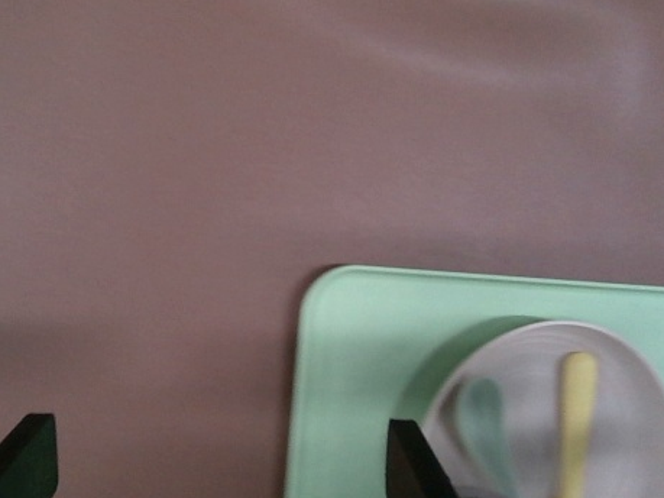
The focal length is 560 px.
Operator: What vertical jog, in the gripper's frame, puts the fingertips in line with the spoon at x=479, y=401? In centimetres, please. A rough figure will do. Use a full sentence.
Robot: The up/down offset of the spoon at x=479, y=401 from the tool axis, in the gripper frame, is 7 centimetres down.
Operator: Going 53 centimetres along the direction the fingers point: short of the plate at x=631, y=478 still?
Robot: No
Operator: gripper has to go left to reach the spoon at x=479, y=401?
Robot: No
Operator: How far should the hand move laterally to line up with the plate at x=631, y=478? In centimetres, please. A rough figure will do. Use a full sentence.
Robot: Relative to the jaws, the side-to-side position of the plate at x=631, y=478 is 28 centimetres right.
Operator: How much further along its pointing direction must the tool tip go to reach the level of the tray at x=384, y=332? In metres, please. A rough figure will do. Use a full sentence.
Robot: Along the tool axis, the tray at x=384, y=332 sits beyond the tool tip by 0.21 metres.
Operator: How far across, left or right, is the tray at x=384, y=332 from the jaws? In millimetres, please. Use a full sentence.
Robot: The lateral shift required before the jaws line up with the tray at x=384, y=332 is 94 millimetres right.
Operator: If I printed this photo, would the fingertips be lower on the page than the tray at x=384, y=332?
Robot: Yes.
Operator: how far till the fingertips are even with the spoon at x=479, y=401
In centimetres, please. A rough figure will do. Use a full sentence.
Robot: Ignoring sideways offset, the spoon at x=479, y=401 is ahead of the fingertips along the approach axis by 21 centimetres.
